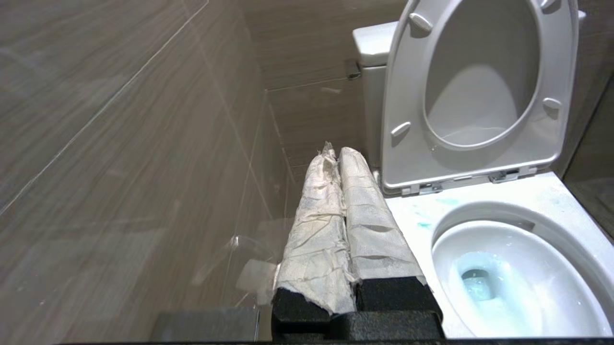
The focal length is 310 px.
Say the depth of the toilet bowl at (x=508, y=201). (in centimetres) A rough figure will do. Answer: 68 centimetres
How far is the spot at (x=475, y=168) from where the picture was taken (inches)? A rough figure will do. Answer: 28 inches
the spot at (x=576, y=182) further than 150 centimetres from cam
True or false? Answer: False
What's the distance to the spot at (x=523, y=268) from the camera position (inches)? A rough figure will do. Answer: 27 inches
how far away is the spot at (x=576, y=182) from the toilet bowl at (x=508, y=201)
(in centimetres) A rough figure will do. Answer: 64 centimetres
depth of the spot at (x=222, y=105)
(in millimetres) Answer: 553 millimetres
